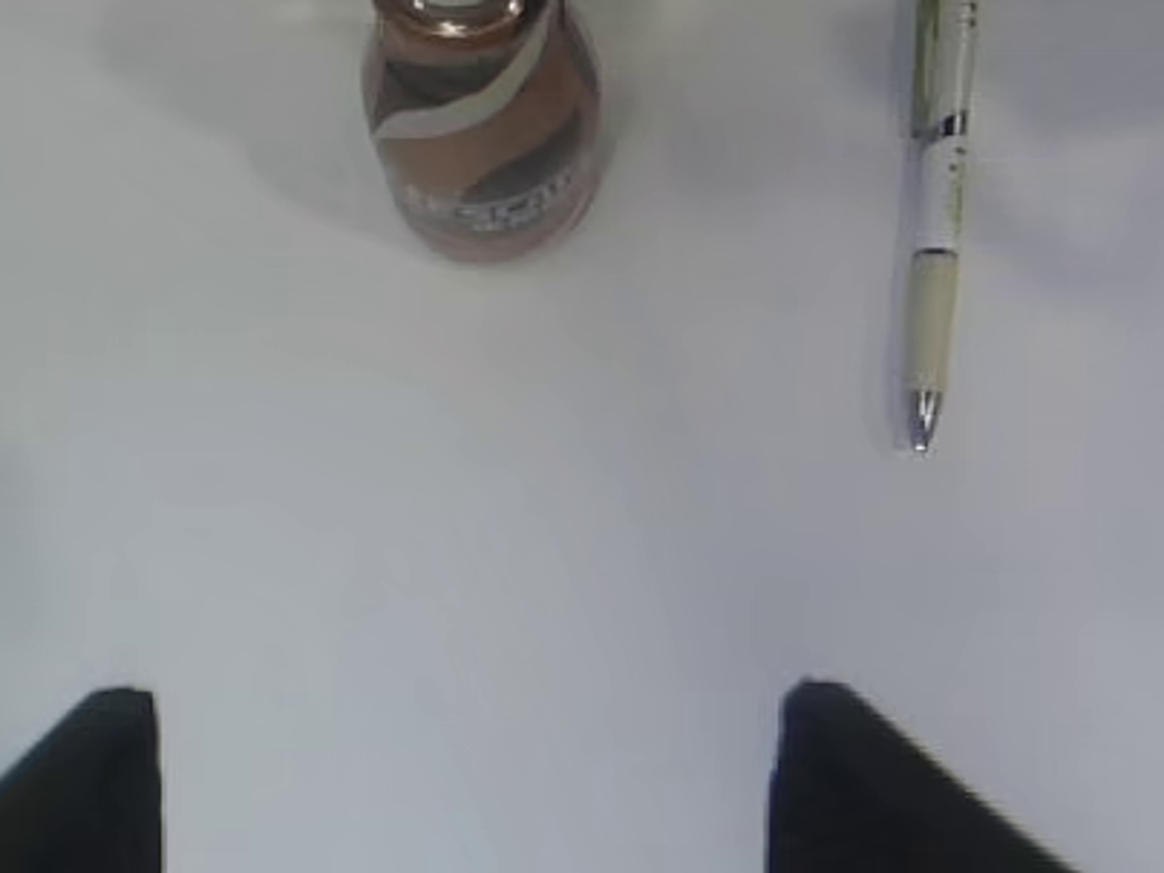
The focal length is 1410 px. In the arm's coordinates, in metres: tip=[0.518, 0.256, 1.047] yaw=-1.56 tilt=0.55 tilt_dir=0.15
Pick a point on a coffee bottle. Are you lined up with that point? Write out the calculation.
Coffee bottle: pixel (471, 59)
Going straight down, the gripper lands at: (532, 704)
Gap right in the picture ~ -0.009 m
Gap up in the picture ~ 0.129 m
Picture right, in the arm's axes = (cos(yaw), sin(yaw)) = (cos(-1.56), sin(-1.56)) = (0.011, -1.000)
Picture up, in the arm's axes = (-sin(yaw), cos(yaw)) = (1.000, 0.011)
Move = gap right * picture right + gap up * picture up = -0.009 * (0.011, -1.000) + 0.129 * (1.000, 0.011) = (0.129, 0.010) m
Target = tip + move = (0.518, 0.256) + (0.129, 0.010) = (0.647, 0.266) m
Distance to move = sqrt(0.129**2 + 0.010**2) = 0.129 m
Lined up (within 0.02 m)? 0.129 >= 0.02, so no
